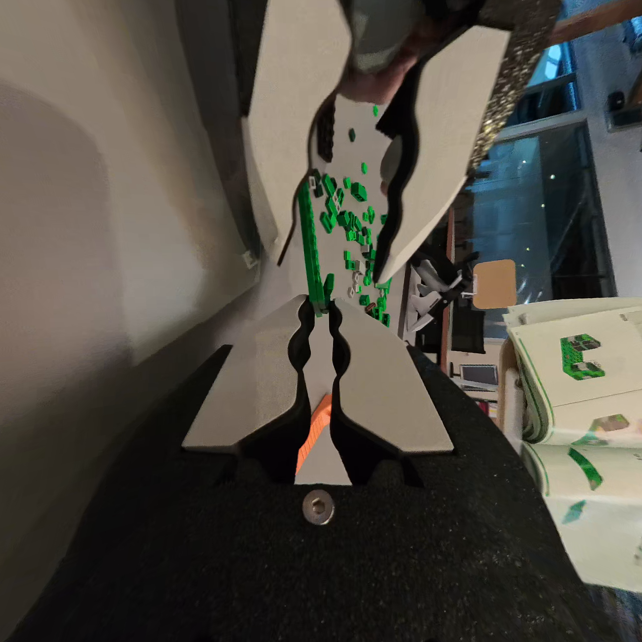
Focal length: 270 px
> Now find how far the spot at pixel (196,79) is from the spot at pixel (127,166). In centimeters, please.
5.3 cm.
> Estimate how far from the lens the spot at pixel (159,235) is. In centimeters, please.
9.8 cm.
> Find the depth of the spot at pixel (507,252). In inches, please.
164.2 in.
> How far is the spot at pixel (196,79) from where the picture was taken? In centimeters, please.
10.9 cm.
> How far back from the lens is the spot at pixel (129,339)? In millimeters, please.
90 mm.
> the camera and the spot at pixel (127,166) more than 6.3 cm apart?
Yes.
